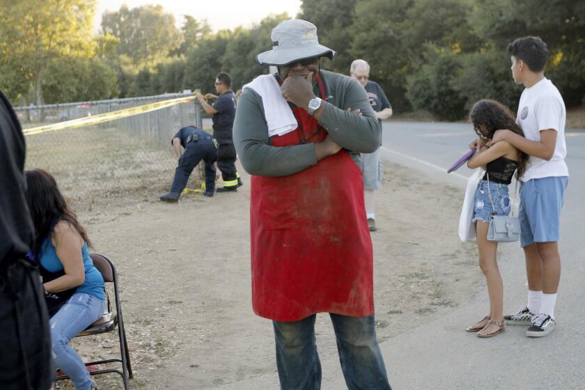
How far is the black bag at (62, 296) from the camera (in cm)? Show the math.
Endpoints: (40, 265), (50, 317)
Real size: about 30.5 cm
Size in pixels = sqrt((50 - 40)^2 + (317 - 265)^2) = 53 px
Focal length: about 720 px
Distance = focal length * real size / size in pixels = 720 * 30.5 / 53 = 414.3 cm
